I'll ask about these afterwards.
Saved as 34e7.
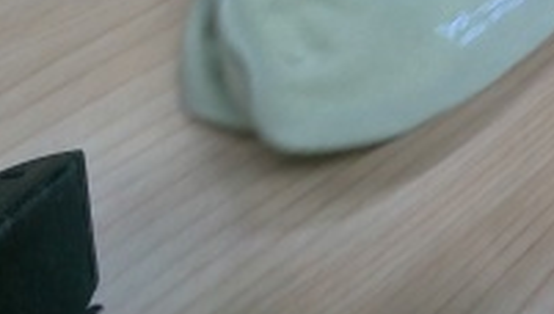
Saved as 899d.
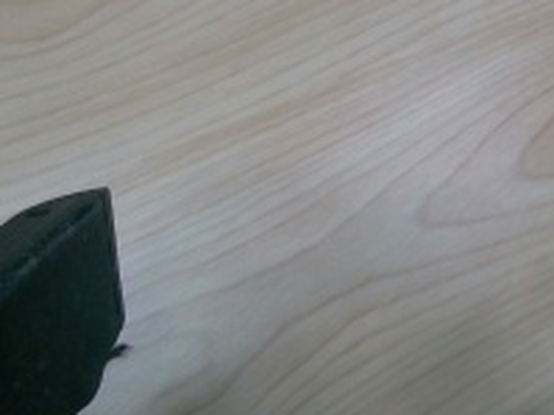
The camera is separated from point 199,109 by 15.2 centimeters.
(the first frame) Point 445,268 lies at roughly 13.5 centimeters from the camera.
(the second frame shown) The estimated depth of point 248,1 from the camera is 17.2 centimeters.
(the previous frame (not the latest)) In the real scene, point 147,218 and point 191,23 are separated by 5.7 centimeters, point to point.
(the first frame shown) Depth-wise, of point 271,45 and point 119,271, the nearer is point 119,271.
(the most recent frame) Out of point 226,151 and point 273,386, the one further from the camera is point 226,151.
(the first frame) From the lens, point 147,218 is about 13.7 centimeters away.
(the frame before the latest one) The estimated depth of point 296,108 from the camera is 15.1 centimeters.
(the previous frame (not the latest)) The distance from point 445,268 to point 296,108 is 5.3 centimeters.
